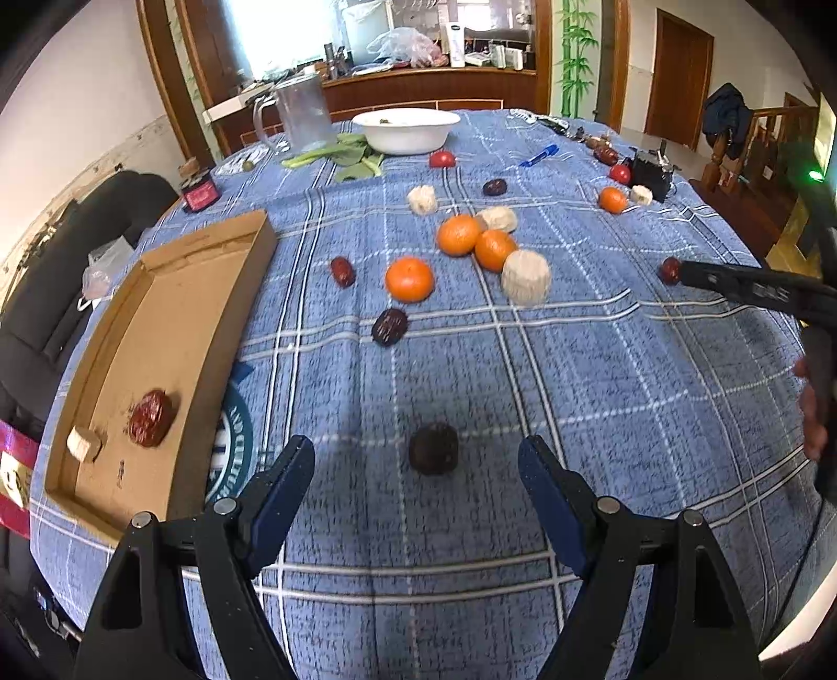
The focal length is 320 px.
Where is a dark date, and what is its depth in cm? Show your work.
Pixel: (433, 449)
Opposite edges: (433, 422), (433, 475)
Size in pixels = 475 - 422 = 53 px
Real size ≈ 2.6 cm
Depth = focal length · real size / size in pixels = 320 · 2.6 / 53 = 15.7 cm
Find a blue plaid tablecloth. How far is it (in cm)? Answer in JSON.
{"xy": [628, 419], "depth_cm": 15.6}
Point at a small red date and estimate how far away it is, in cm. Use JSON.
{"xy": [670, 270], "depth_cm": 20.7}
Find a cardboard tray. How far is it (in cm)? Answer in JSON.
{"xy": [210, 293], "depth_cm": 25.9}
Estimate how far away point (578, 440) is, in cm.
15.4
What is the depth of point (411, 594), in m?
0.119
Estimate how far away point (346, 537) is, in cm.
13.4
